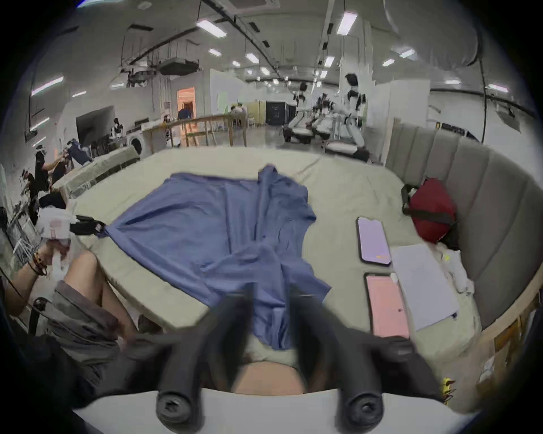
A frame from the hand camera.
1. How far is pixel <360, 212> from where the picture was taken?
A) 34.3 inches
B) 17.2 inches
B)
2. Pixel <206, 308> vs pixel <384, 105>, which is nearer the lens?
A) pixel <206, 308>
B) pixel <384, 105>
A)
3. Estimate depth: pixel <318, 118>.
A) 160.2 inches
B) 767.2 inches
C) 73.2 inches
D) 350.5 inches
A)
